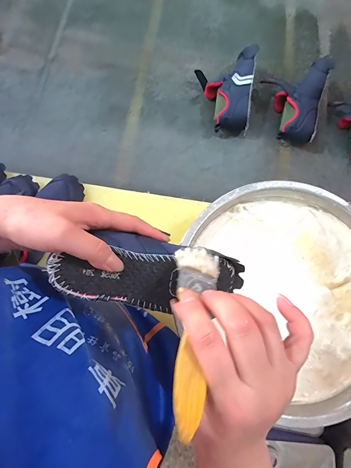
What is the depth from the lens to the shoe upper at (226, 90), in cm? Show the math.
Edges: (248, 46), (235, 136)
Actual span across the line of sight ≈ 20.5 cm
Span in the image = √((248 − 235)² + (136 − 46)²) = 91 px
Focal length ≈ 260 px
Distance from the camera = focal length × actual span ÷ span in the image = 260 × 20.5 ÷ 91 = 58.6 cm
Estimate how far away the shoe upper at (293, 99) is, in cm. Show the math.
Edges: (312, 63), (312, 140)
Actual span across the line of sight ≈ 17.3 cm
Span in the image = 140 − 63 = 77 px
Distance from the camera = focal length × actual span ÷ span in the image = 260 × 17.3 ÷ 77 = 58.4 cm
